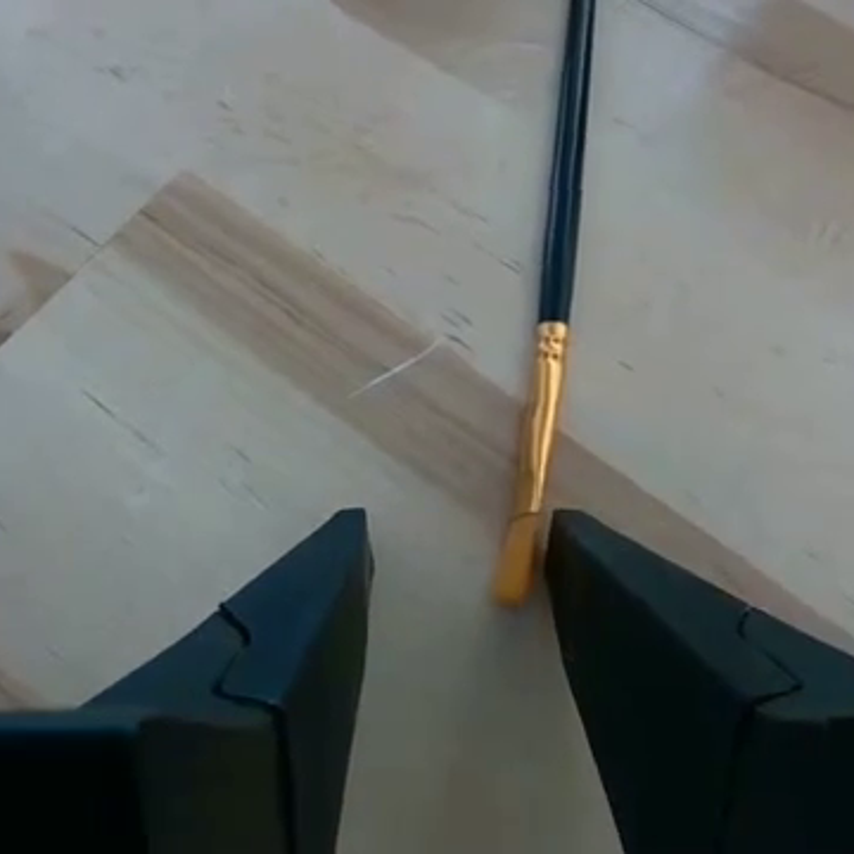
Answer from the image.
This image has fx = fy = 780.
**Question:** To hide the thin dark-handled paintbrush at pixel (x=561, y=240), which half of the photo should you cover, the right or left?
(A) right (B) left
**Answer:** A

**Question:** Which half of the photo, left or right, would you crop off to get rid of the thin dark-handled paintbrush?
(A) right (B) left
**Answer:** A

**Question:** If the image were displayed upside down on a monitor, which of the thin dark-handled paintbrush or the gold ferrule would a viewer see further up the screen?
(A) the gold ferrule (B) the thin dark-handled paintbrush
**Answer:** A

